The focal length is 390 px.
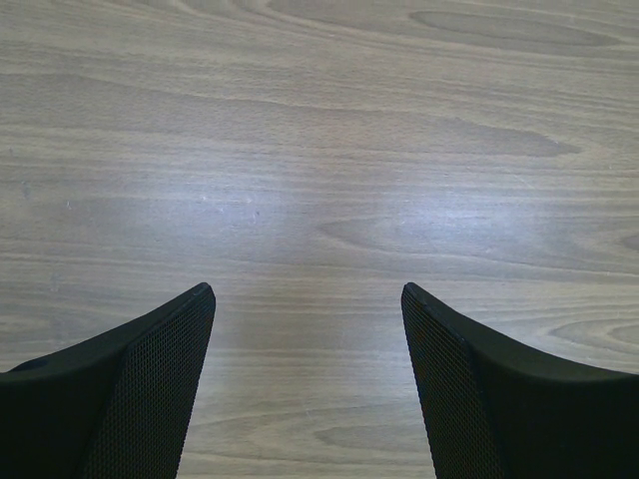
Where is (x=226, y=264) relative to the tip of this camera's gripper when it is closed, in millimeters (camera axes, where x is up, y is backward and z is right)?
(6, -102, -55)

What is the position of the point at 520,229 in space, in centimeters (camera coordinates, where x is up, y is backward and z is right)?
(1.1, -27.0, 13.8)

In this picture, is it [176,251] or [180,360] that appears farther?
[176,251]

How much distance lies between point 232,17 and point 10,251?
203mm

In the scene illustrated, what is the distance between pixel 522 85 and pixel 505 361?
25.8 centimetres

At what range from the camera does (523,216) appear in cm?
27.0

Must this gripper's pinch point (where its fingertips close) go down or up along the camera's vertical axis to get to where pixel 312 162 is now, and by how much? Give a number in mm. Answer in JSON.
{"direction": "up", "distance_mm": 73}

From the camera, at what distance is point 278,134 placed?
254 mm

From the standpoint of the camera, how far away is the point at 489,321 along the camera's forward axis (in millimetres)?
267

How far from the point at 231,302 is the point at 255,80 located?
0.14m

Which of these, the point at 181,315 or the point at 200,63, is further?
the point at 200,63

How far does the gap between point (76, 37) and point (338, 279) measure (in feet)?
0.74

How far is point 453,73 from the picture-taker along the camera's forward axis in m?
0.27

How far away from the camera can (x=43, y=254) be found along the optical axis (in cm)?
24.0

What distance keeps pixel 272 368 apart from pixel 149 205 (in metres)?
0.13

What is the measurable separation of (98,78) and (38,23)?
1.89 inches

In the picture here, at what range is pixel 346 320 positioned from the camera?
258 mm

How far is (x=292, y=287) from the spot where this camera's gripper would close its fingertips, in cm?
10.7

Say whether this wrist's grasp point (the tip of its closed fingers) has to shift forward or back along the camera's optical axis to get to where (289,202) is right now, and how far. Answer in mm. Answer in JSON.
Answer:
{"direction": "forward", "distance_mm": 106}

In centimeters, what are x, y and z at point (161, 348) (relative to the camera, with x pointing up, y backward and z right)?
(-2.8, -10.2, -4.2)

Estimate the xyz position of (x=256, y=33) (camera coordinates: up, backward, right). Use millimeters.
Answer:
(138, -254, -43)

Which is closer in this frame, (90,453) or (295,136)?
(90,453)

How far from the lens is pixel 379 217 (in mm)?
260

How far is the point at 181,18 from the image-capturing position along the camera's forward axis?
249 mm

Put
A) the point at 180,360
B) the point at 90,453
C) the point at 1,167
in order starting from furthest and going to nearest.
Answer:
the point at 1,167, the point at 180,360, the point at 90,453

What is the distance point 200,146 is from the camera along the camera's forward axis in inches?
9.83

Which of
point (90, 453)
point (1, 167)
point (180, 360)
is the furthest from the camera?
point (1, 167)
